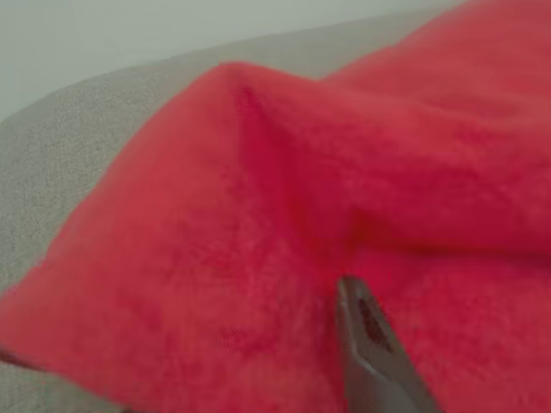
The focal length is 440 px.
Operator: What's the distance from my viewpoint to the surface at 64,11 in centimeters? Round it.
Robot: Its depth is about 42 centimeters.
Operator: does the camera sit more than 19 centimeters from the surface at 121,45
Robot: Yes.
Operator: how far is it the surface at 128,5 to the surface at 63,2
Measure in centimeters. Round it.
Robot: I get 6 centimeters.
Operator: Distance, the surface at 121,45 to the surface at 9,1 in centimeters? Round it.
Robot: Best guess: 10 centimeters.
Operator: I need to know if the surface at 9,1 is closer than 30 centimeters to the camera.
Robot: No.
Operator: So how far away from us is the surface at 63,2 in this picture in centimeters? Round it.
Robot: Maybe 42 centimeters.
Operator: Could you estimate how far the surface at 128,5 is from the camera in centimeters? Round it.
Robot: It's 44 centimeters away.
